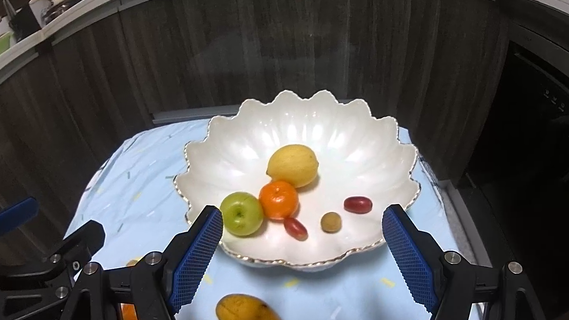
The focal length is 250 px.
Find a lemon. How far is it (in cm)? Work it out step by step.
Position in the image: (293, 164)
Edges: (271, 156), (316, 172)
Apparent span = sqrt((316 - 271)^2 + (172 - 156)^2) = 48 px
Actual span: about 5.7 cm
Depth = focal length * actual span / apparent span = 250 * 5.7 / 48 = 29.7 cm
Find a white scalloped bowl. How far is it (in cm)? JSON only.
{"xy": [361, 155], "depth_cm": 34.1}
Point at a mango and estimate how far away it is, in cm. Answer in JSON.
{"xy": [246, 318], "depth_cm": 16.4}
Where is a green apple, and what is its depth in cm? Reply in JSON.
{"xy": [242, 212], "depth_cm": 23.8}
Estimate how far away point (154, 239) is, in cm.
25.4
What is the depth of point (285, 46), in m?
0.509
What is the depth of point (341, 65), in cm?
53.8
